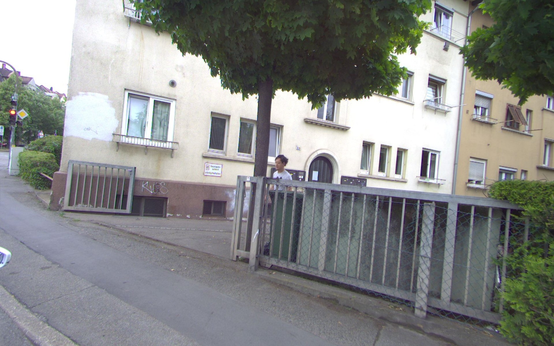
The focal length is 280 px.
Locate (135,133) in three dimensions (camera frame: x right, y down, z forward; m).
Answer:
(-3.65, -1.15, 7.26)

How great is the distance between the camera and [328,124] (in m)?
9.44

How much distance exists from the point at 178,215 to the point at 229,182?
163cm

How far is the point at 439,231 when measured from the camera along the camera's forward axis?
9.72 ft

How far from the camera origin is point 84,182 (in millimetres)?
6583

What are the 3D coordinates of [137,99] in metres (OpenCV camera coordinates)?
(-3.63, -2.02, 7.36)

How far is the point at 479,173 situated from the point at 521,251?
1291cm

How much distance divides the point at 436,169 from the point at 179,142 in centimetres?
1038

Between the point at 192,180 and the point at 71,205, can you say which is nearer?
the point at 71,205

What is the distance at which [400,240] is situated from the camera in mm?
3154

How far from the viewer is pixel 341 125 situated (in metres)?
9.64

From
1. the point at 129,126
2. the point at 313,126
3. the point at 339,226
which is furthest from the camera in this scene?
the point at 313,126

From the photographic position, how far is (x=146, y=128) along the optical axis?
24.0 feet

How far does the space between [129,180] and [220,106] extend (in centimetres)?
303

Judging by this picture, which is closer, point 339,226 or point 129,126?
point 339,226

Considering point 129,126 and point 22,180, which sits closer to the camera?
point 129,126

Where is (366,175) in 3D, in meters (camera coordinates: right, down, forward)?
(3.18, -0.18, 10.28)

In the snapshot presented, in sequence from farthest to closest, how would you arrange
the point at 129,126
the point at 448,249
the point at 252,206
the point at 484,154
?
the point at 484,154
the point at 129,126
the point at 252,206
the point at 448,249

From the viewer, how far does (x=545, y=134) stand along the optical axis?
14706mm

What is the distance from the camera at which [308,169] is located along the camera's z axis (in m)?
9.19

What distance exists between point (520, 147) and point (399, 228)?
50.7ft

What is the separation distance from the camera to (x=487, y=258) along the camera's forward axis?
108 inches

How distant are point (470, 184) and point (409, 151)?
4005 mm
